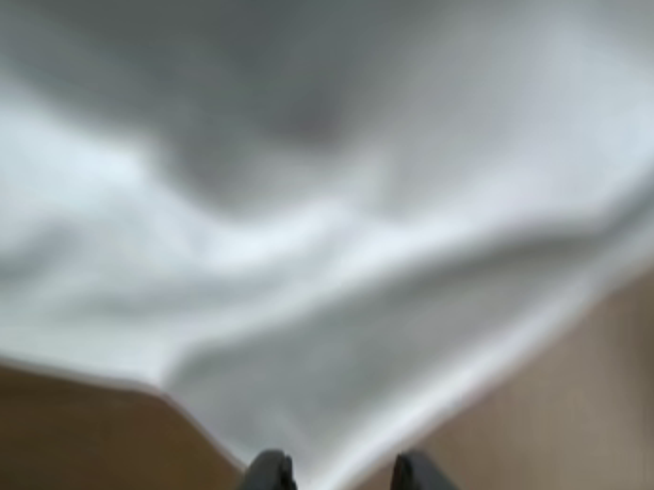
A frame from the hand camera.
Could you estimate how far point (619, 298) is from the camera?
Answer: about 14.8 centimeters
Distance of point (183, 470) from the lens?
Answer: about 20.1 centimeters
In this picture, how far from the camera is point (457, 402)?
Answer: about 17.2 centimeters
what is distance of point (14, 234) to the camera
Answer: about 15.1 centimeters
